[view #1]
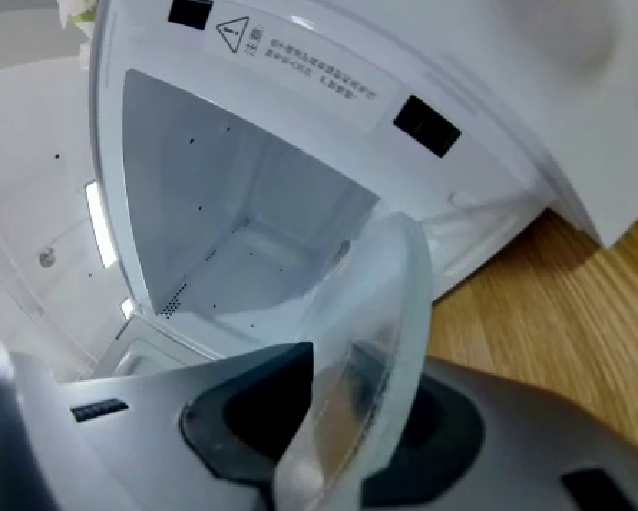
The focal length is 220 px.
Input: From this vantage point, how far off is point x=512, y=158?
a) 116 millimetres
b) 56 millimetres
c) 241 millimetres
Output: b)
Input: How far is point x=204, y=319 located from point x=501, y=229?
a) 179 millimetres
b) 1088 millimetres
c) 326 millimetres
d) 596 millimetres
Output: c)
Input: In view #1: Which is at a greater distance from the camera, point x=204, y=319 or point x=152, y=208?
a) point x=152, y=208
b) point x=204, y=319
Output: b)
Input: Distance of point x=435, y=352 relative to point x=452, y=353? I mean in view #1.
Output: 13 millimetres
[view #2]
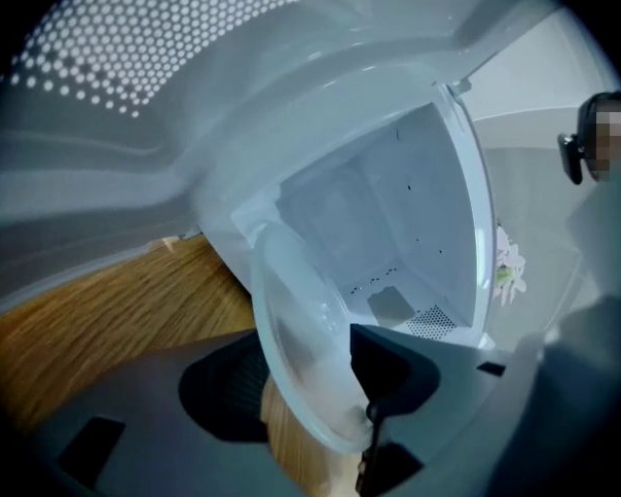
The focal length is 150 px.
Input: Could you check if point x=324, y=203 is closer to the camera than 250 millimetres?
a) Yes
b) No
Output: b)
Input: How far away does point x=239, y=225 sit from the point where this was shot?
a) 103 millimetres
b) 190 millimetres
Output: a)
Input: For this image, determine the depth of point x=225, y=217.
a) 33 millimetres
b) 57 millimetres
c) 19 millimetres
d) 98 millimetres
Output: d)
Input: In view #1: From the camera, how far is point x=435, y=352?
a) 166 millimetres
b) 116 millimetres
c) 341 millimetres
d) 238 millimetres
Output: b)
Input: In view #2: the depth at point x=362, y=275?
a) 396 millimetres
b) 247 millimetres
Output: a)
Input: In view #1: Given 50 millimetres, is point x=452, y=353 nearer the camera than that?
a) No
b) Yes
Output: a)
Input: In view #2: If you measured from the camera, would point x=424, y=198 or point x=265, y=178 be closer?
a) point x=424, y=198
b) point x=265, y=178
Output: b)
